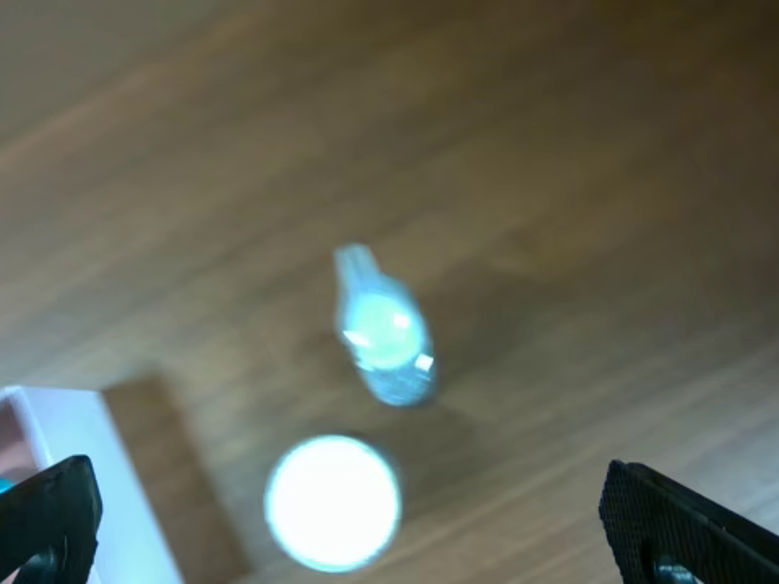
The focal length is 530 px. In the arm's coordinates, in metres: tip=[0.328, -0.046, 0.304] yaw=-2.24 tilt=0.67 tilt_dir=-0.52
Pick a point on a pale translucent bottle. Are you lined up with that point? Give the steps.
Pale translucent bottle: pixel (380, 323)
Where the gripper would land, going straight down: (414, 432)
Offset right in the image ≈ -0.011 m
Offset up in the image ≈ 0.055 m
Image right, in the arm's axes = (cos(yaw), sin(yaw)) = (cos(-2.24), sin(-2.24)) = (-0.620, -0.784)
Image up, in the arm's axes = (-sin(yaw), cos(yaw)) = (0.784, -0.620)
Move = offset right × image right + offset up × image up = -0.011 × (-0.620, -0.784) + 0.055 × (0.784, -0.620) = (0.050, -0.025) m
Target = tip + move = (0.328, -0.046) + (0.050, -0.025) = (0.378, -0.071) m
Length of the move = √(0.050² + (-0.025)²) = 0.056 m
Lined up (within 0.02 m)? 0.056 ≥ 0.02, so no
